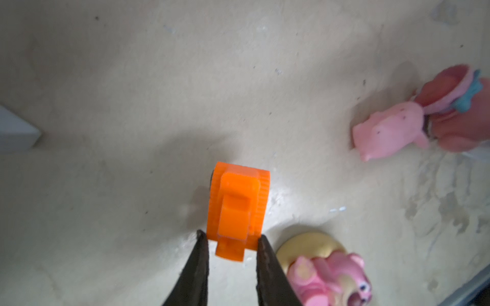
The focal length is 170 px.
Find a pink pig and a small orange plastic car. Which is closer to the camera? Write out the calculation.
Pink pig: at (392, 129), depth ≈ 11.8 cm
Small orange plastic car: at (239, 193), depth ≈ 7.6 cm
Depths: 7.6 < 11.8
Closer: small orange plastic car
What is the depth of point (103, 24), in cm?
10.6
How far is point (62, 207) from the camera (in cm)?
10.8
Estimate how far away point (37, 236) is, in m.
0.11
